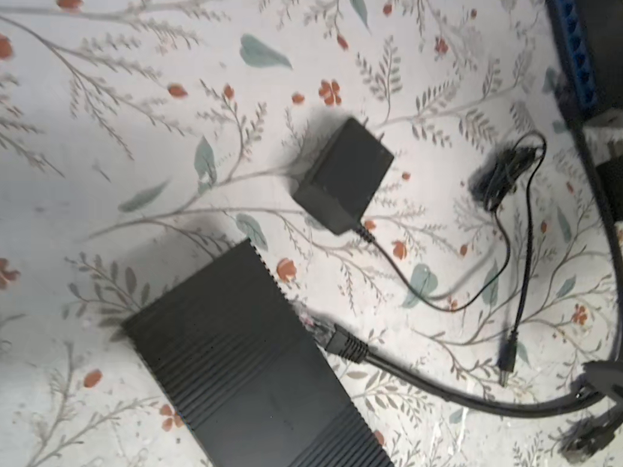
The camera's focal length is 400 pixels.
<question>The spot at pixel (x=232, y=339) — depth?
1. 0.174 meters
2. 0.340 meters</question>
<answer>1.</answer>
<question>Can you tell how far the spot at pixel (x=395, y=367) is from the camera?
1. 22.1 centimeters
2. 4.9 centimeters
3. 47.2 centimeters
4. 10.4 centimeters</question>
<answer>1.</answer>
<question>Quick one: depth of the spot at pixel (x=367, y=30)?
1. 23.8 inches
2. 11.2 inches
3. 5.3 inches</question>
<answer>2.</answer>
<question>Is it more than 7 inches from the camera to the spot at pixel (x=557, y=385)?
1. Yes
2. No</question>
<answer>1.</answer>
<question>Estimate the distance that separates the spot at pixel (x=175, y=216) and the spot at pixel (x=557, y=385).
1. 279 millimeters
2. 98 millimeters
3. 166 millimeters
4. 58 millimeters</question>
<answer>1.</answer>
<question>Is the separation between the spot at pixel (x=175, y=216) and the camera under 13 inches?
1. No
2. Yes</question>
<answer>2.</answer>
